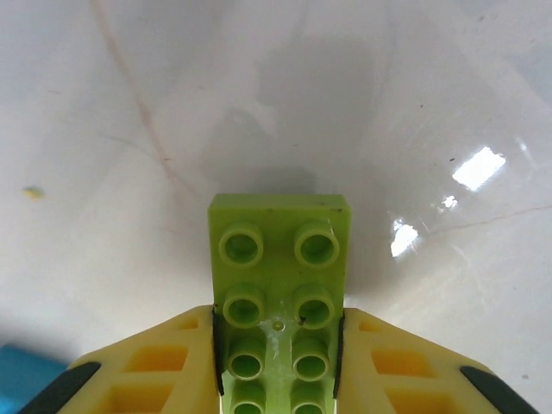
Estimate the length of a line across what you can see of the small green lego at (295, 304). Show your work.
Physical size ≈ 3.1 cm
Opposite edges: (215, 304), (341, 304)
Size in the image = 341 − 215 = 126 px
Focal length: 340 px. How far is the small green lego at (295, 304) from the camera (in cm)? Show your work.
Depth = focal length × physical size ÷ size in the image = 340 × 3.1 ÷ 126 = 8.4 cm
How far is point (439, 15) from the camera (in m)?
0.078
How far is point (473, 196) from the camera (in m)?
0.091
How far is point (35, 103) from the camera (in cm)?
9.4
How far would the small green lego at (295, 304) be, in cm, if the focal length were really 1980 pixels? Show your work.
Depth = focal length × physical size ÷ size in the image = 1980 × 3.1 ÷ 126 = 48.7 cm
